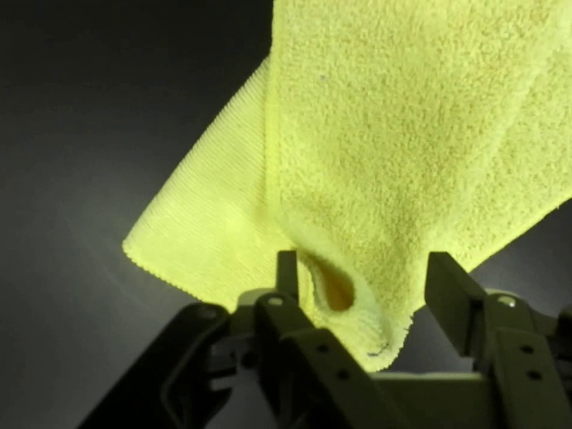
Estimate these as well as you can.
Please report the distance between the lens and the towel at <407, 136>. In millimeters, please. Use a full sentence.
The camera is separated from the towel at <407, 136> by 180 mm.
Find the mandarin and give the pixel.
I can't see the mandarin here.
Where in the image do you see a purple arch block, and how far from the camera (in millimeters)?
No purple arch block in view, so I can't say.
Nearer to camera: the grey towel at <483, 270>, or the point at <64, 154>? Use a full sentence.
I can't spot any grey towel.
